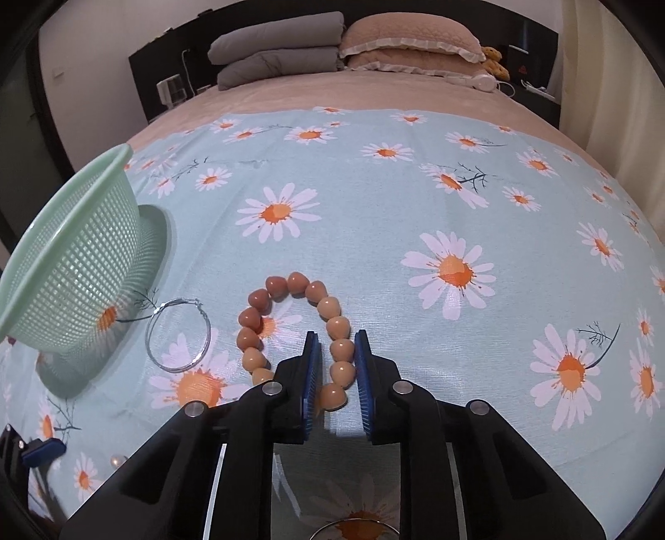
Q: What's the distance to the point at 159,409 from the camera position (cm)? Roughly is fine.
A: 10
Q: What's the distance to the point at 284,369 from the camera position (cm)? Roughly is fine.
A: 9
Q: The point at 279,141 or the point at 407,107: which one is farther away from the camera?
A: point at 407,107
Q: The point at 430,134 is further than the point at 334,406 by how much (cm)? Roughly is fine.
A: 17
